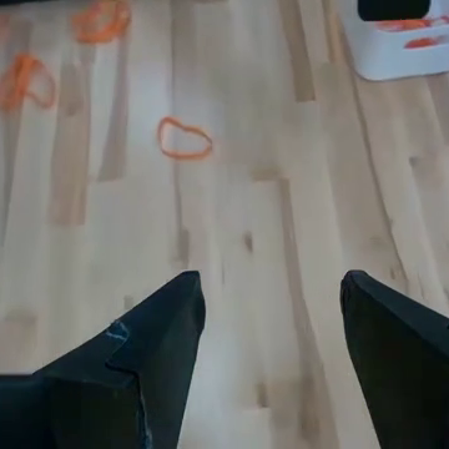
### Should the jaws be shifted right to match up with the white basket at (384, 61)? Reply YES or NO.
YES

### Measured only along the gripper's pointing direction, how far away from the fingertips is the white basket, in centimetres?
38.3

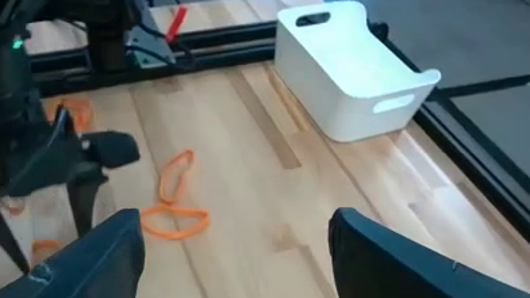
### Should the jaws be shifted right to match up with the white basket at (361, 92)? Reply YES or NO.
YES

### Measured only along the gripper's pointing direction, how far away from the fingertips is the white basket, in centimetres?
39.4

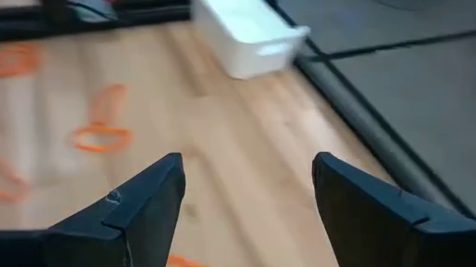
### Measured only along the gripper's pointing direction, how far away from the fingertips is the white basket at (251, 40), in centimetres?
37.5

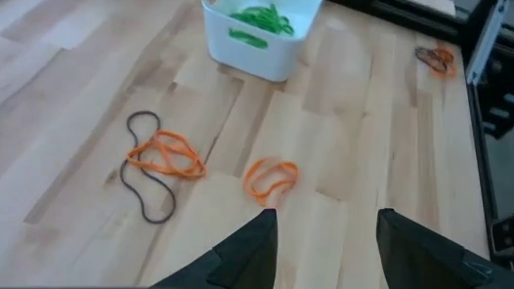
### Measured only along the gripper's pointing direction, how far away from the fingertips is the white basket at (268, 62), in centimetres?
36.0

